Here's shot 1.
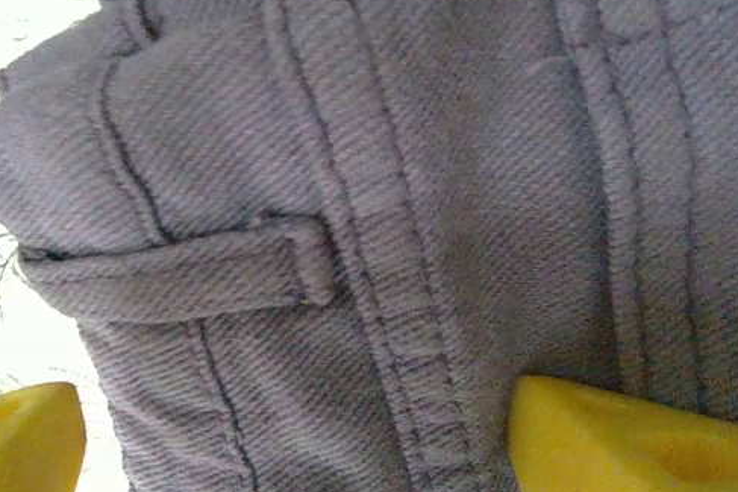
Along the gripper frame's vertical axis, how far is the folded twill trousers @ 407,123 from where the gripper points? 4.8 centimeters up
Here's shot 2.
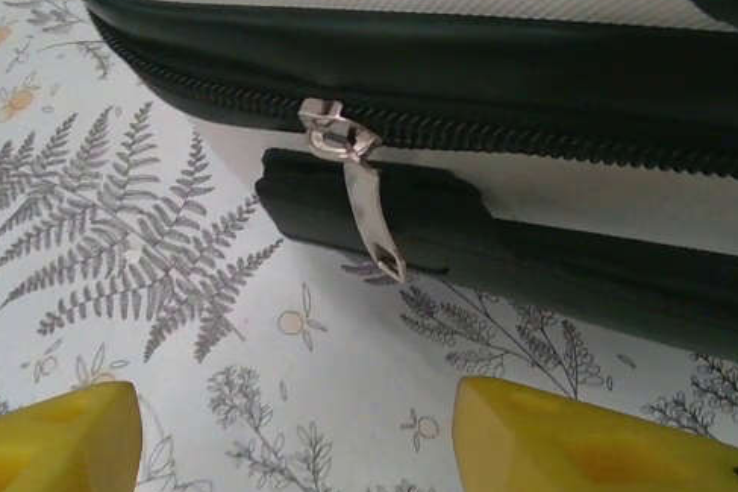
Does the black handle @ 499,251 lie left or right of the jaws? Right
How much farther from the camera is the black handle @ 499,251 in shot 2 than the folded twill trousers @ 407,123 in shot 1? 4.2 centimeters
